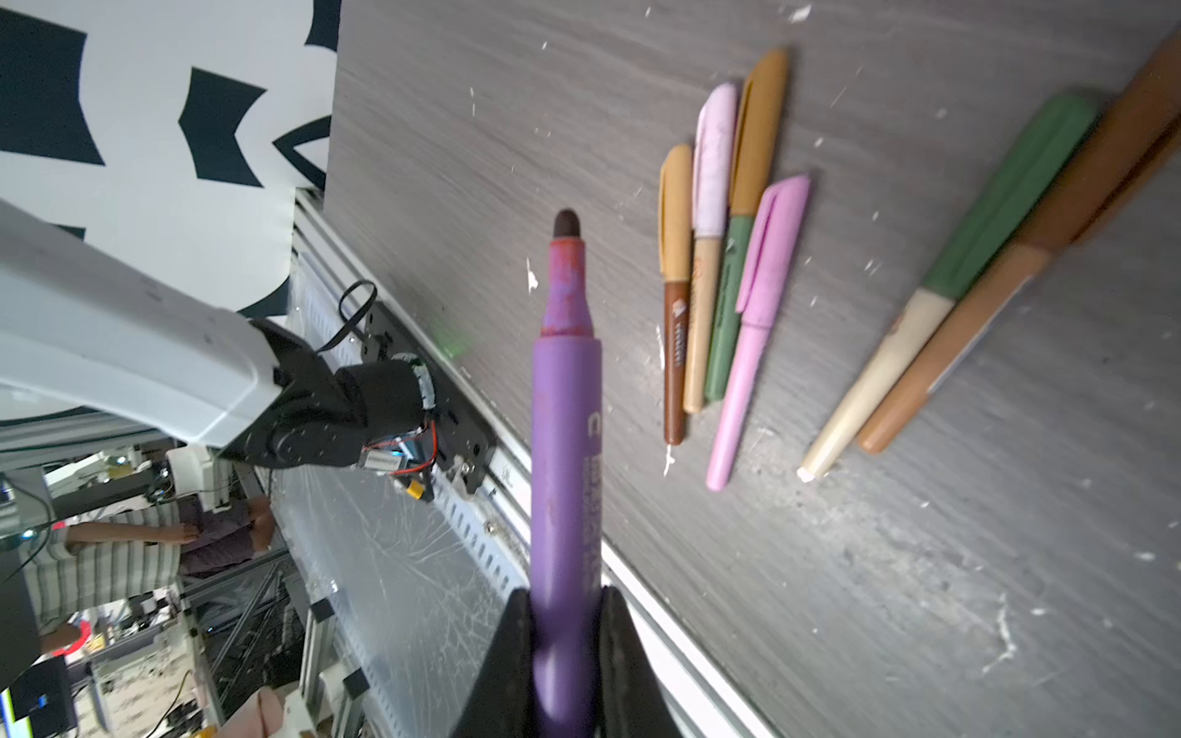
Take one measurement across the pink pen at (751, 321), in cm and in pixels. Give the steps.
Actual size ≈ 13.7 cm
Endpoints: (710, 488), (788, 179)
Size in the image = √((788 - 710)² + (488 - 179)²) = 319 px
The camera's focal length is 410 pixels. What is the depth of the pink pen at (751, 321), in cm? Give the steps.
Distance = focal length · actual size / size in the image = 410 · 13.7 / 319 = 17.6 cm
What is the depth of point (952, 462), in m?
0.155
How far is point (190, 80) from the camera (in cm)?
39.7
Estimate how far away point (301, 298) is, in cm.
53.9
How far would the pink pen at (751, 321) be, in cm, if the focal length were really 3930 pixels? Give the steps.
Distance = focal length · actual size / size in the image = 3930 · 13.7 / 319 = 168.8 cm
